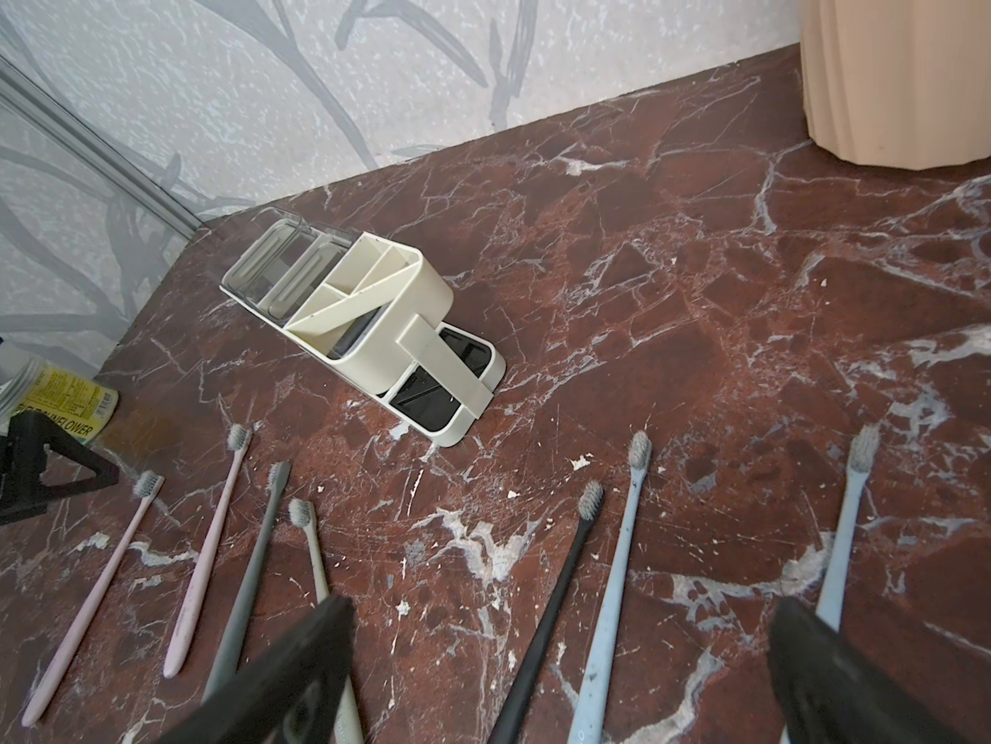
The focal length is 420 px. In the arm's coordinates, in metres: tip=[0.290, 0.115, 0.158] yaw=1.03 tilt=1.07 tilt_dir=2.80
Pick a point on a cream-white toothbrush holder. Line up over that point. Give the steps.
Cream-white toothbrush holder: at (387, 302)
Where the gripper would land: (658, 644)
Gap right in the image: about -0.124 m
Gap up in the image: about 0.160 m
Image right, in the arm's axes = (cos(yaw), sin(yaw)) = (cos(1.03), sin(1.03)) = (0.515, 0.857)
Image up, in the arm's axes = (-sin(yaw), cos(yaw)) = (-0.857, 0.515)
Move = gap right * image right + gap up * image up = -0.124 * (0.515, 0.857) + 0.160 * (-0.857, 0.515) = (-0.201, -0.024) m
Goal = tip + move = (0.290, 0.115) + (-0.201, -0.024) = (0.089, 0.091) m
Distance to move = sqrt((-0.201)^2 + (-0.024)^2) = 0.202 m
Lined up already (within 0.02 m)? 0.202 >= 0.02, so no
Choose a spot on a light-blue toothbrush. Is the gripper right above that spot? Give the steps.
Light-blue toothbrush: at (609, 597)
Where the gripper would land: (658, 644)
Gap right in the image: about -0.023 m
Gap up in the image: about 0.019 m
Image right, in the arm's axes = (cos(yaw), sin(yaw)) = (cos(1.03), sin(1.03)) = (0.515, 0.857)
Image up, in the arm's axes = (-sin(yaw), cos(yaw)) = (-0.857, 0.515)
Move = gap right * image right + gap up * image up = -0.023 * (0.515, 0.857) + 0.019 * (-0.857, 0.515) = (-0.028, -0.010) m
Goal = tip + move = (0.290, 0.115) + (-0.028, -0.010) = (0.262, 0.105) m
Distance to move = sqrt((-0.028)^2 + (-0.010)^2) = 0.030 m
Lined up (within 0.02 m)? 0.030 >= 0.02, so no
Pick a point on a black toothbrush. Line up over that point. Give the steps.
Black toothbrush: at (555, 597)
Where the gripper would land: (658, 644)
Gap right in the image: about -0.054 m
Gap up in the image: about 0.020 m
Image right, in the arm's axes = (cos(yaw), sin(yaw)) = (cos(1.03), sin(1.03)) = (0.515, 0.857)
Image up, in the arm's axes = (-sin(yaw), cos(yaw)) = (-0.857, 0.515)
Move = gap right * image right + gap up * image up = -0.054 * (0.515, 0.857) + 0.020 * (-0.857, 0.515) = (-0.045, -0.036) m
Goal = tip + move = (0.290, 0.115) + (-0.045, -0.036) = (0.245, 0.079) m
Distance to move = sqrt((-0.045)^2 + (-0.036)^2) = 0.058 m
Lined up already (within 0.02 m)? 0.058 >= 0.02, so no
